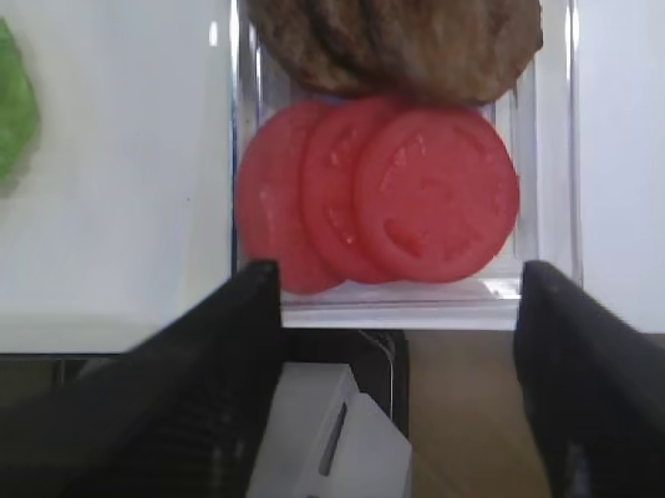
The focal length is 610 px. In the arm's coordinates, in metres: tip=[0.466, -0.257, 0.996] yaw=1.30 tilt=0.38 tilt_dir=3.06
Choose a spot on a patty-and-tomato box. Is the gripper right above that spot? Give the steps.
Patty-and-tomato box: pixel (548, 89)
Going straight down, the gripper lands at: (423, 238)
Gap right in the image ≈ 0.060 m
Gap up in the image ≈ 0.069 m
Image right, in the arm's axes = (cos(yaw), sin(yaw)) = (cos(1.30), sin(1.30)) = (0.267, 0.964)
Image up, in the arm's axes = (-sin(yaw), cos(yaw)) = (-0.964, 0.267)
Move = gap right × image right + gap up × image up = 0.060 × (0.267, 0.964) + 0.069 × (-0.964, 0.267) = (-0.050, 0.076) m
Goal = tip + move = (0.466, -0.257) + (-0.050, 0.076) = (0.416, -0.181) m
Length of the move = √((-0.050)² + 0.076²) = 0.091 m
Lined up (within 0.02 m)? 0.091 ≥ 0.02, so no
